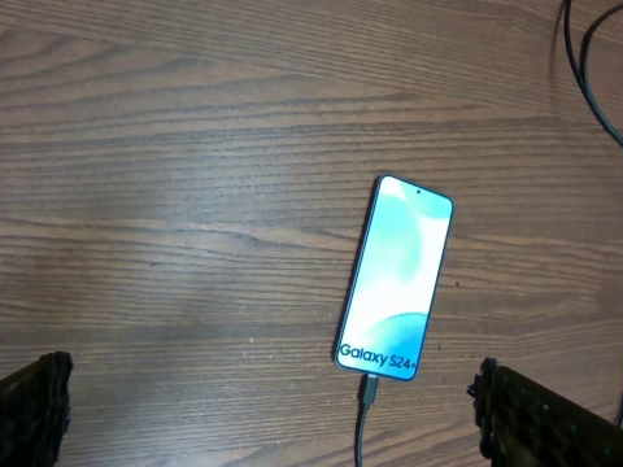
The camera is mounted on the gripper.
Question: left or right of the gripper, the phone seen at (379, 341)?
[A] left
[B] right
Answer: B

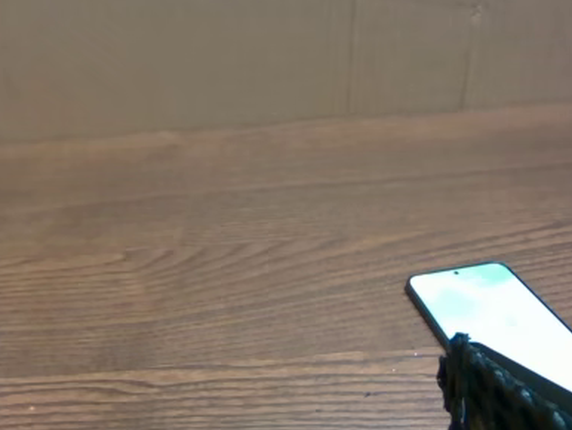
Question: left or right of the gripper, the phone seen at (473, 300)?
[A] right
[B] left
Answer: A

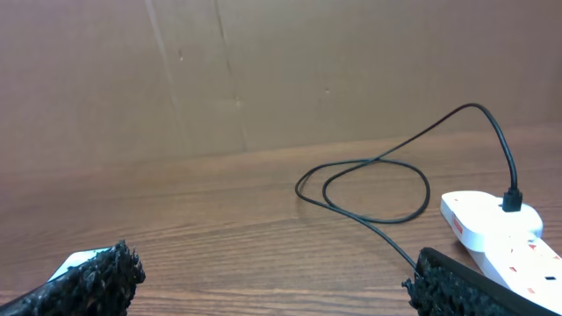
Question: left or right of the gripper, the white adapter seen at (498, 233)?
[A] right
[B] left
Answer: A

